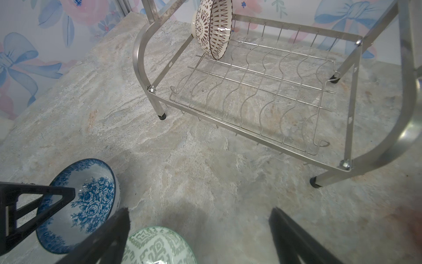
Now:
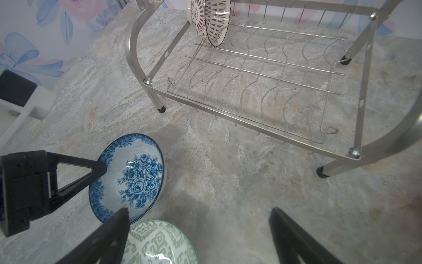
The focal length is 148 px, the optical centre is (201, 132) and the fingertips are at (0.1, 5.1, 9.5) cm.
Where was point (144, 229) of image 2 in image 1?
[144, 235]
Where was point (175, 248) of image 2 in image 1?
[173, 256]
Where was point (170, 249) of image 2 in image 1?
[169, 256]
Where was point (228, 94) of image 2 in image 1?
[228, 105]
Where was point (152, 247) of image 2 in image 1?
[150, 254]
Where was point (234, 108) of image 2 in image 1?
[233, 118]
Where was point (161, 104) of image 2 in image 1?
[162, 111]
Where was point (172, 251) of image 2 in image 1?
[170, 258]
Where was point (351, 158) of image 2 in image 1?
[342, 170]
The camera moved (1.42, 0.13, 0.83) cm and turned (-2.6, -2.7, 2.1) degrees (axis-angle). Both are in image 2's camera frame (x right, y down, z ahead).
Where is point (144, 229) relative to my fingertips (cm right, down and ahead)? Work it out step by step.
In image 1: (144, 235)
Lens distortion: small
Without the rotation = (144, 235) rotated by (2.6, 2.7, -2.1) degrees = (157, 226)
Parallax in x = 157 - 144 = 13 px
Pixels from centre = 157 - 201 = -44 px
Depth = (focal length × move right - pixels from centre × move ahead) / parallax = (148 × 1.42 - (-44) × 0.83) / 13 = (210.16 - (-36.52)) / 13 = 246.68 / 13 = 19.0 cm
Right of the camera ≈ -7.3 cm
Down from the camera ≈ 11.6 cm
From the fingertips = (right, down, depth) - fingertips = (-7.3, 11.6, 19.0) - (0.1, 5.1, 9.5) = (-7.4, 6.5, 9.5) cm
Between the fingers? no
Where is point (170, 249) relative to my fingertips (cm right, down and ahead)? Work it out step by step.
In image 1: (169, 256)
Lens distortion: small
Without the rotation = (169, 256) rotated by (2.6, 2.7, -2.1) degrees = (181, 245)
Parallax in x = 181 - 170 = 11 px
Pixels from centre = 181 - 201 = -20 px
Depth = (focal length × move right - pixels from centre × move ahead) / parallax = (148 × 1.42 - (-20) × 0.83) / 11 = (210.16 - (-16.6)) / 11 = 226.76 / 11 = 20.6 cm
Right of the camera ≈ -4.3 cm
Down from the camera ≈ 15.2 cm
From the fingertips = (right, down, depth) - fingertips = (-4.3, 15.2, 20.6) - (0.1, 5.1, 9.5) = (-4.4, 10.1, 11.1) cm
Between the fingers? no
